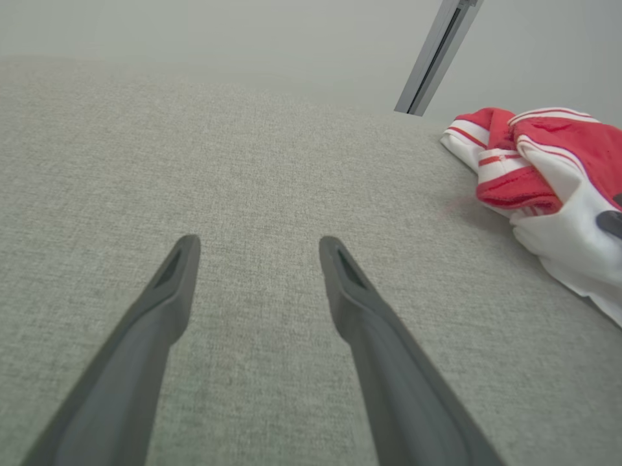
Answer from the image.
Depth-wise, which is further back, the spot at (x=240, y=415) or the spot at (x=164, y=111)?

The spot at (x=164, y=111).

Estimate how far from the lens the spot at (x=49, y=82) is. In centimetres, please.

24.4 cm.

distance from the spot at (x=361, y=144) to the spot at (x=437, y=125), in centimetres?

13.1 cm.

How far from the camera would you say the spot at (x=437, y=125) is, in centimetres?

35.7 cm.

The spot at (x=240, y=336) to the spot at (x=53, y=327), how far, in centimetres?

7.4 cm.

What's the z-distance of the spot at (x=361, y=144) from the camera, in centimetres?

27.4 cm.

